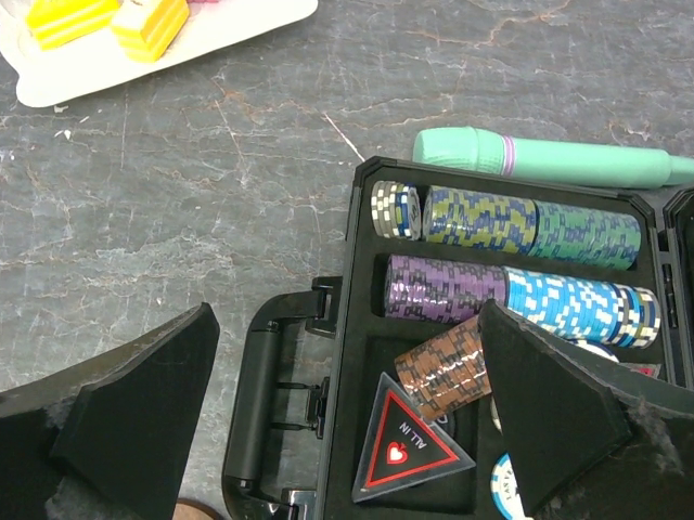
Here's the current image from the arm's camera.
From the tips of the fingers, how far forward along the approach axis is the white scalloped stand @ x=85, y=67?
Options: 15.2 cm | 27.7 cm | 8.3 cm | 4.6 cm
27.7 cm
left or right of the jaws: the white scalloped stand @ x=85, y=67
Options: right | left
left
